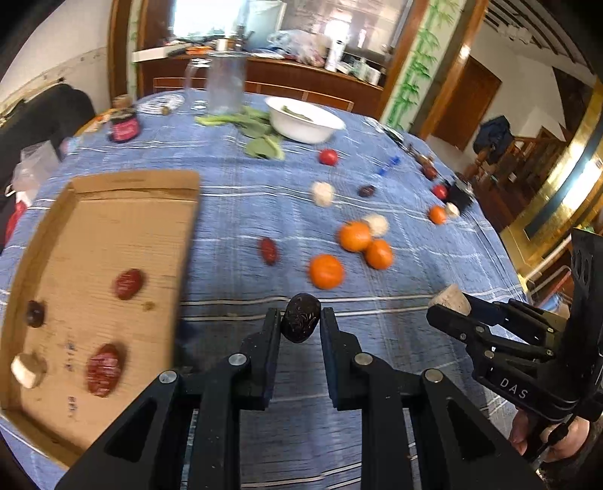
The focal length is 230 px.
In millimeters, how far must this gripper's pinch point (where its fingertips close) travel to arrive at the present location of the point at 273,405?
82

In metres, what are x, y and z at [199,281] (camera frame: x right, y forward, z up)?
(-0.091, 0.194, -0.025)

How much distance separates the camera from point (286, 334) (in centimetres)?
11.1

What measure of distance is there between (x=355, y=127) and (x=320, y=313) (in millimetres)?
534

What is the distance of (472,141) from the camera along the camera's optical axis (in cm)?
342.5

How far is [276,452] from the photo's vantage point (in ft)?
0.40

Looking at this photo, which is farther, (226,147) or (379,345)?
(226,147)

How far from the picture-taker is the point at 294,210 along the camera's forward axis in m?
0.27

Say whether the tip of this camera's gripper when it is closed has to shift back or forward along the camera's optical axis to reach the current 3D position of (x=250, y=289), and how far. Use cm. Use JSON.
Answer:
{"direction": "forward", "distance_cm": 7.1}

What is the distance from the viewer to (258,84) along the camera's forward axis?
75.8 cm

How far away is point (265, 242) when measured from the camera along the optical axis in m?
0.22

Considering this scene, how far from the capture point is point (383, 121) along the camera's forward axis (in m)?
0.99

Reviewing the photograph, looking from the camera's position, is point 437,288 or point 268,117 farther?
point 268,117

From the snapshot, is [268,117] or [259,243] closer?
[259,243]

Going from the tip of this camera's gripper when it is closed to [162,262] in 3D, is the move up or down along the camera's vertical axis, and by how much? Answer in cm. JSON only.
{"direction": "up", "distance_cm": 2.6}

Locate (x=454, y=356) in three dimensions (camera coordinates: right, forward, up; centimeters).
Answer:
(17.3, 20.0, -11.5)

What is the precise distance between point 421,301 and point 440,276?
63mm

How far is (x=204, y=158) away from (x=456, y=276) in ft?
1.28

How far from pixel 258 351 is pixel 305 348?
0.360 ft

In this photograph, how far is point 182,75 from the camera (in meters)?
0.72

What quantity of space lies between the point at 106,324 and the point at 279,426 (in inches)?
6.54

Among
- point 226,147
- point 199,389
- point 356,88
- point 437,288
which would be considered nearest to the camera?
point 199,389

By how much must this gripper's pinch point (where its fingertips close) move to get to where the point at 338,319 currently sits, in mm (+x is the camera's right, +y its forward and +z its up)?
(36, 74, -25)

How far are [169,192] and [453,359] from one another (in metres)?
0.38

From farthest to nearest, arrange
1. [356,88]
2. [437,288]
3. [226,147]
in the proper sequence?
[356,88] → [226,147] → [437,288]

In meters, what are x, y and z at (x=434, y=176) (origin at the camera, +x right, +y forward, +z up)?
(0.301, 0.436, 0.172)

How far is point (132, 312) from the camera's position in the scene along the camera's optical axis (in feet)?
0.51
